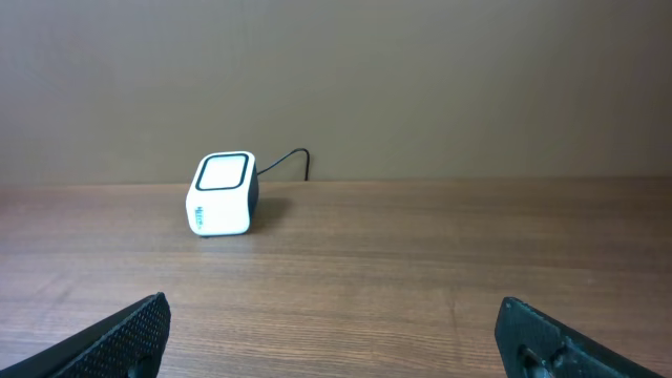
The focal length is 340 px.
Estimate depth: point (439,342). Roughly is fine.
approx. 0.30 m

Can you tell how far point (637,131) is from the camera? Roughly is fine.
approx. 0.54 m

I'm wondering how far point (439,342) is from point (637,131). Roughly is fine.
approx. 0.51 m

Which one's nearer, point (334,360) or point (576,352)?
point (576,352)

How far is it from point (576,352) over to point (334,360)? Roughly is fine.
approx. 0.26 m

Does the gap between the lens and point (436,60) exceed 0.24 m? True or false?
true

